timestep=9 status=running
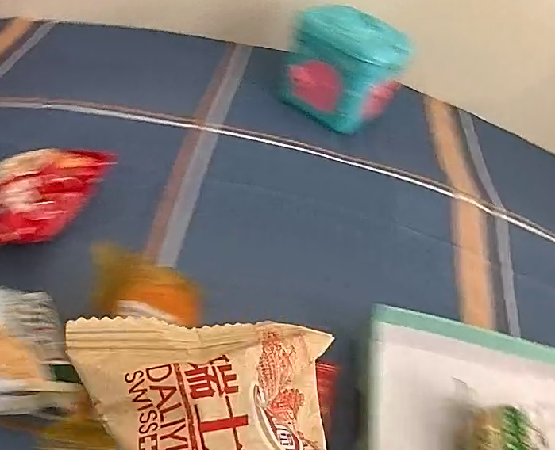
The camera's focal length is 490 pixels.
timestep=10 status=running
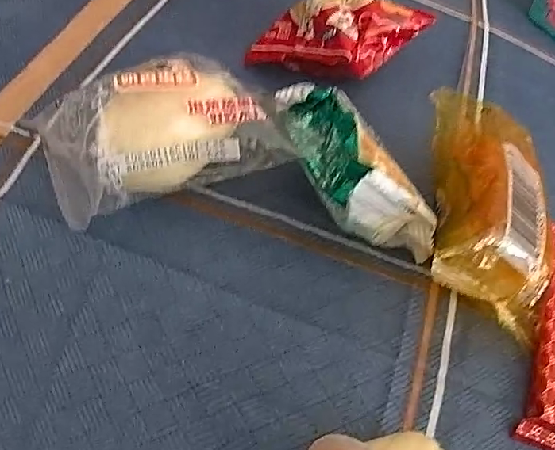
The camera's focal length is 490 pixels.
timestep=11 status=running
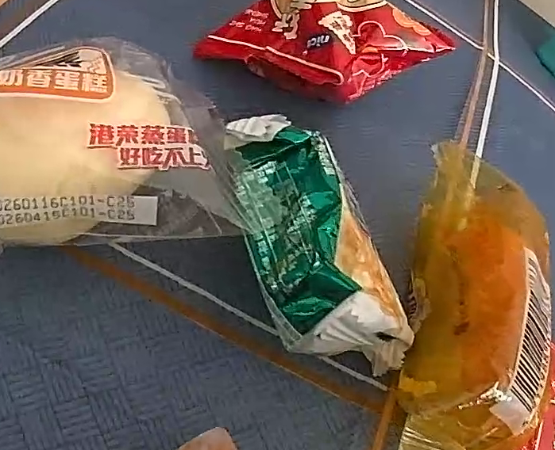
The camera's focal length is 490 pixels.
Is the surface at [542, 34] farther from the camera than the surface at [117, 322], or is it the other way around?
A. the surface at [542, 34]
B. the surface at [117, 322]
A.

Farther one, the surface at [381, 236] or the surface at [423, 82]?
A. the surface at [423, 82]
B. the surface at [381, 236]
A.

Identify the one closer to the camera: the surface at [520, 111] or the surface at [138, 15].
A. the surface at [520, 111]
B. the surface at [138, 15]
B.

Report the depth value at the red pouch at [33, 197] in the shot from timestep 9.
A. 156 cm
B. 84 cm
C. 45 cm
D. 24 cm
D.

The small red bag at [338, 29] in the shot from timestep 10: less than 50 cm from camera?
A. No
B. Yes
B.

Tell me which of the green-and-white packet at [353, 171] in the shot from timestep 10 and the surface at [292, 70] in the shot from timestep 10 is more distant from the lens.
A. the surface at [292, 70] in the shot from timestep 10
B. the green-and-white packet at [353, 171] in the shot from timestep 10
A.

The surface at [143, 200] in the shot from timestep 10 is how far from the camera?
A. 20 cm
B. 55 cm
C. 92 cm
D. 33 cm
A.

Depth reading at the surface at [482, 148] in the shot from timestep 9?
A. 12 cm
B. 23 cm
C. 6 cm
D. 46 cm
D.

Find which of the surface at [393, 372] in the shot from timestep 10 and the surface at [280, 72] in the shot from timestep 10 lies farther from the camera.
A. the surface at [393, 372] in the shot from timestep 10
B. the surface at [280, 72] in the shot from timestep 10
B.

